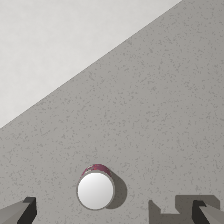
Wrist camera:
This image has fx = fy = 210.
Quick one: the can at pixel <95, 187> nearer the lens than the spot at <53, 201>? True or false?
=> True.
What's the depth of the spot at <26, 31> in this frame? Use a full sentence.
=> The z-distance from the camera to the spot at <26, 31> is 131 centimetres.
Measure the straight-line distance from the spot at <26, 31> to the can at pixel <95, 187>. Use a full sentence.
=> The vector from the spot at <26, 31> to the can at pixel <95, 187> has a length of 123 centimetres.
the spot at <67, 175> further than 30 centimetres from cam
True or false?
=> True.
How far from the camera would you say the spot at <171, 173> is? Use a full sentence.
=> In this image, the depth of the spot at <171, 173> is roughly 51 centimetres.
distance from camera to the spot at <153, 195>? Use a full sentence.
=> The distance between the lens and the spot at <153, 195> is 50 centimetres.
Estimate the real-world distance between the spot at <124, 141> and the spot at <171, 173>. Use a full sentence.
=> distance from the spot at <124, 141> to the spot at <171, 173> is roughly 14 centimetres
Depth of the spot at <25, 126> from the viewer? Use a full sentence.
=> The z-distance from the camera to the spot at <25, 126> is 51 centimetres.
